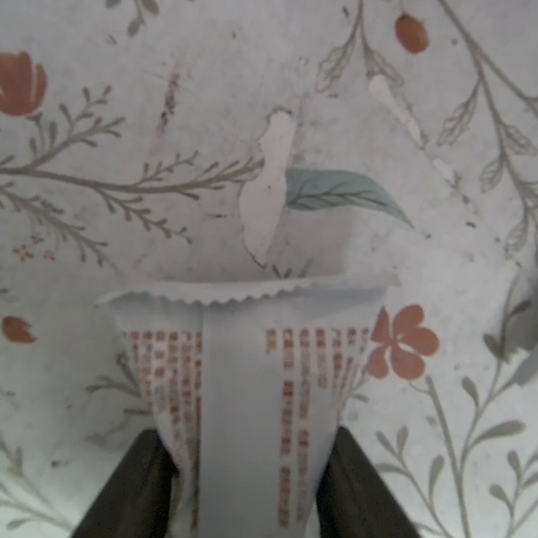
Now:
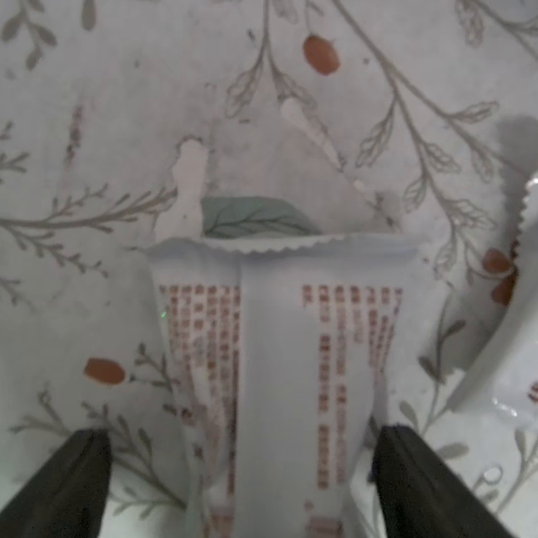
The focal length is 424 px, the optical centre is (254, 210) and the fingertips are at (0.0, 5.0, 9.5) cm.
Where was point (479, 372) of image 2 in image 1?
out of view
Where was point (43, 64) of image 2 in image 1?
[143, 31]
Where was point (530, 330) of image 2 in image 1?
out of view
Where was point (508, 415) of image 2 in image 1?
out of view
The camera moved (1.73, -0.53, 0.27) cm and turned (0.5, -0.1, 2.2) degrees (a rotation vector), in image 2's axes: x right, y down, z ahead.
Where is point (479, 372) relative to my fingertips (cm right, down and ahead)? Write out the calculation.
Same point in image 1: out of view, so can't triangulate
Depth ≈ 8.4 cm
Right of the camera ≈ 4.5 cm
Down from the camera ≈ 3.0 cm
From the fingertips = (right, down, depth) - fingertips = (4.5, 3.0, 8.4) - (0.0, 5.0, 9.5) = (4.5, -2.0, -1.1) cm
Between the fingers? no
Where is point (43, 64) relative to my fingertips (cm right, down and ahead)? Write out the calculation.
Same point in image 1: (143, 31)
Lens distortion: small
Corrected for the turn = (143, 31) rotated by (-0.5, 0.1, -2.2) degrees = (137, 40)
Shift in x = 137 - 43 = 94 px
Pixels from centre = 137 - 254 = -117 px
Depth = (focal length * move right - pixels from centre * move ahead) / shift = (424 * 1.73 - (-117) * 0.27) / 94 = (733.52 - (-31.59)) / 94 = 765.11 / 94 = 8.1 cm
Right of the camera ≈ -4.0 cm
Down from the camera ≈ -2.6 cm
From the fingertips = (right, down, depth) - fingertips = (-4.0, -2.6, 8.1) - (0.0, 5.0, 9.5) = (-4.0, -7.6, -1.4) cm
Between the fingers? no
